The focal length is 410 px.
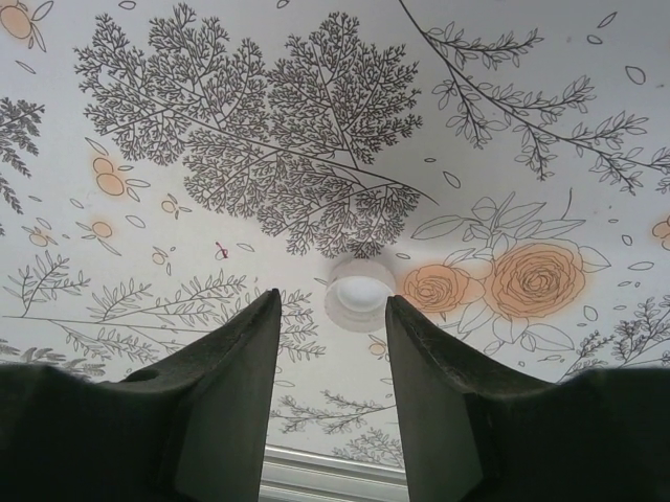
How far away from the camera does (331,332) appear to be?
197mm

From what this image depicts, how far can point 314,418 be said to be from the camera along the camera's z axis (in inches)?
9.20

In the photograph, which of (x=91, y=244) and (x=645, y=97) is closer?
(x=645, y=97)

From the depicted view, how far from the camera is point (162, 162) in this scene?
0.522 ft

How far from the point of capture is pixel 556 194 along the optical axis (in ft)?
0.491

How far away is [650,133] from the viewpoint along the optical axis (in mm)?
135

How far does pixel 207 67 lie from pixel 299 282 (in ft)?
0.304

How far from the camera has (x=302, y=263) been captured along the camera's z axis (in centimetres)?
17.7

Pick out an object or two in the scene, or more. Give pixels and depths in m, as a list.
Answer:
- pale round bottle cap [359, 294]: 0.183 m

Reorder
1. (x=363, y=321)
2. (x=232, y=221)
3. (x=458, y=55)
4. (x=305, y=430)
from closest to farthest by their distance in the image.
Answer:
(x=458, y=55) < (x=232, y=221) < (x=363, y=321) < (x=305, y=430)

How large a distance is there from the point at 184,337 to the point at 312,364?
0.067m

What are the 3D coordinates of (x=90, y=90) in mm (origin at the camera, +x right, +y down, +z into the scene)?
(-89, -57, 147)

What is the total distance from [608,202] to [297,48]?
123mm

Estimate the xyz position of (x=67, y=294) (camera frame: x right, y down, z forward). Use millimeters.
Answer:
(-133, 22, 202)

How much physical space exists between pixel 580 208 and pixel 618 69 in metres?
0.048

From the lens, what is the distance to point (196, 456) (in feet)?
0.209

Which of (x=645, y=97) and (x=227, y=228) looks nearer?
(x=645, y=97)

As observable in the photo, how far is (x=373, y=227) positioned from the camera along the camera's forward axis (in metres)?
0.164
